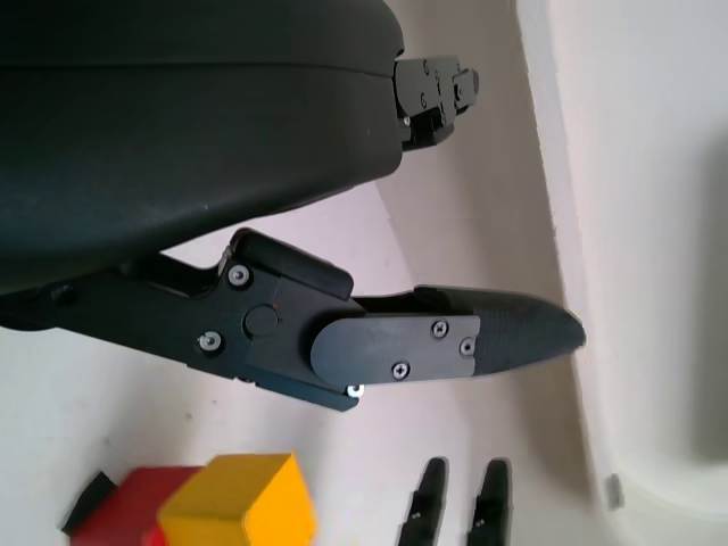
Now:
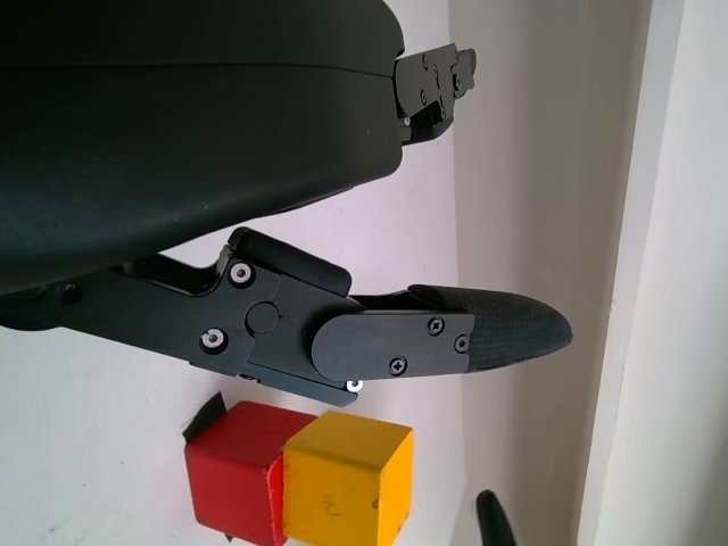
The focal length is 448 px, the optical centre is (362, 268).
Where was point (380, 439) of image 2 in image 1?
[253, 480]
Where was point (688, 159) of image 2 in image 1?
[579, 73]
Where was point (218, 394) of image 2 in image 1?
[101, 474]
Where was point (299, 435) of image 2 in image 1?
[176, 498]
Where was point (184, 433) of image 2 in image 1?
[63, 529]
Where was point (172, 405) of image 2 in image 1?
[36, 508]
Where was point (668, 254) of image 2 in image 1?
[590, 170]
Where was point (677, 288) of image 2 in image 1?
[609, 201]
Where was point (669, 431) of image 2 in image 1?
[644, 337]
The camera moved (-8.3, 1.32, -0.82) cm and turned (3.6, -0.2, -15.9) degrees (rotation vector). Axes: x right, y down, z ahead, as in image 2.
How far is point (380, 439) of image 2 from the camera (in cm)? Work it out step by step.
Same point in image 1: (253, 480)
Lens distortion: small
Corrected for the turn = (253, 480) rotated by (-3.6, 0.2, 15.9) degrees = (192, 475)
Shift in x = 192 - 380 = -188 px
Pixels from centre = 192 - 362 = -170 px
Depth = (focal length * move right - pixels from centre * move ahead) / shift = (448 * (-8.3) - (-170) * (-0.82)) / (-188) = (-3718.4 - 139.4) / (-188) = -3857.8 / (-188) = 20.5 cm
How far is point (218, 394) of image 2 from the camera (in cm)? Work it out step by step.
Same point in image 1: (101, 474)
Lens distortion: small
Corrected for the turn = (101, 474) rotated by (-3.6, 0.2, 15.9) degrees = (45, 426)
Shift in x = 45 - 218 = -173 px
Pixels from centre = 45 - 362 = -317 px
Depth = (focal length * move right - pixels from centre * move ahead) / shift = (448 * (-8.3) - (-317) * (-0.82)) / (-173) = (-3718.4 - 259.94) / (-173) = -3978.34 / (-173) = 23.0 cm
